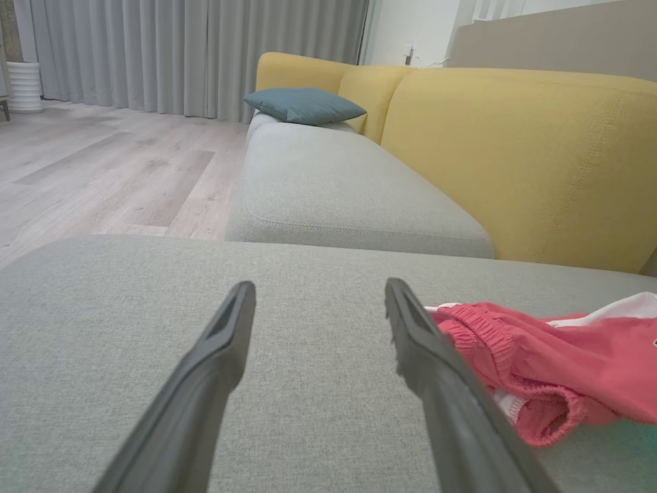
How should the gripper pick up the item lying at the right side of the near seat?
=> Pinch a raised fold and lift gently.
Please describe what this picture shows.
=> The picture shows a gripper above a grey sofa seat with crumpled pinkish-red and white fabric on it, with yellow backrests, a blue-grey pillow, a pale wood-look floor and grey curtains beyond.
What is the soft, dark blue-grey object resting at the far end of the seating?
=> A throw pillow.
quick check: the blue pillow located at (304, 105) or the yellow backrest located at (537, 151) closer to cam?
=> the yellow backrest
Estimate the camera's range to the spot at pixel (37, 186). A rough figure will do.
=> approx. 135cm
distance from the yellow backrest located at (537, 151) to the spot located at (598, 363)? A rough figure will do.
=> approx. 58cm
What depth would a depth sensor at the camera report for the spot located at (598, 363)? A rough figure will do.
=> approx. 24cm
